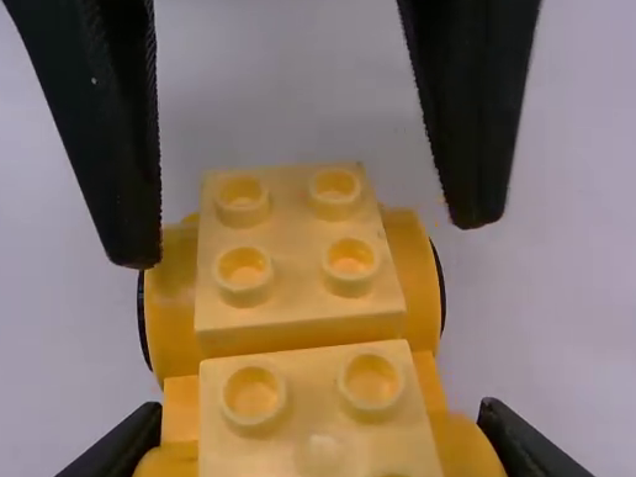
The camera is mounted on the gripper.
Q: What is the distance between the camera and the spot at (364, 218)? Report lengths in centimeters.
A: The spot at (364, 218) sits about 8.4 centimeters away.
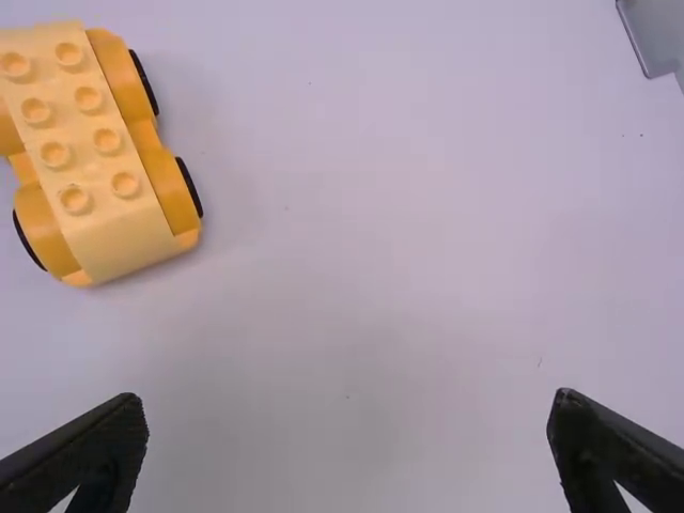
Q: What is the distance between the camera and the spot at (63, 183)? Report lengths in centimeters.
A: The spot at (63, 183) sits about 13.5 centimeters away.
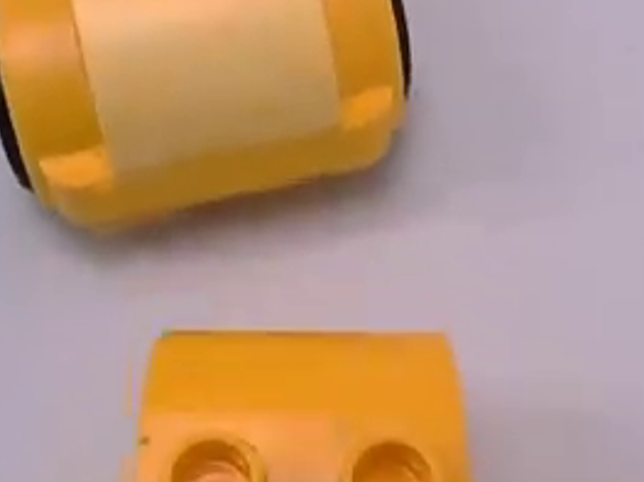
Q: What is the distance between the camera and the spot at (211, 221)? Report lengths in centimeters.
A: The spot at (211, 221) sits about 15.3 centimeters away.
